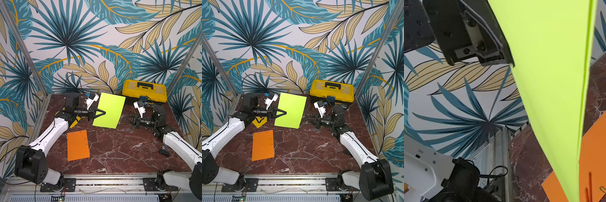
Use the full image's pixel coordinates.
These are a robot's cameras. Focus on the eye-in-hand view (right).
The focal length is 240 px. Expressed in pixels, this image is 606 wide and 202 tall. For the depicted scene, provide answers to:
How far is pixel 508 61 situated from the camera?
0.580 ft

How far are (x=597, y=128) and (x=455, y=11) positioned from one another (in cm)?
39.0

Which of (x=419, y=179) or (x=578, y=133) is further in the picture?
(x=419, y=179)

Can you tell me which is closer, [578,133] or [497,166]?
[578,133]

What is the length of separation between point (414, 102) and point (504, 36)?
2.304ft

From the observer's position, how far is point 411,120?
0.86 metres

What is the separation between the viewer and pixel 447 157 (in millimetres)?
545

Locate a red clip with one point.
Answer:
(590, 180)

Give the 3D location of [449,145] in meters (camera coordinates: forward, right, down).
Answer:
(0.907, -0.161, 0.135)

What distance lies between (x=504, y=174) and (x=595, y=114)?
285mm

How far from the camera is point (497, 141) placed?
84.4 centimetres

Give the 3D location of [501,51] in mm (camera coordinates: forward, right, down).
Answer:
(178, -1, -33)

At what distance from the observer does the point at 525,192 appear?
22.64 inches

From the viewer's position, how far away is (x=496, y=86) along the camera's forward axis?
816 millimetres

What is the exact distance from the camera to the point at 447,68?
792 millimetres

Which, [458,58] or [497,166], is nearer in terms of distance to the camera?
[458,58]

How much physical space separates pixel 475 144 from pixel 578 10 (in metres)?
0.87

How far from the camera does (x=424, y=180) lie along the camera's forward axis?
20.18 inches
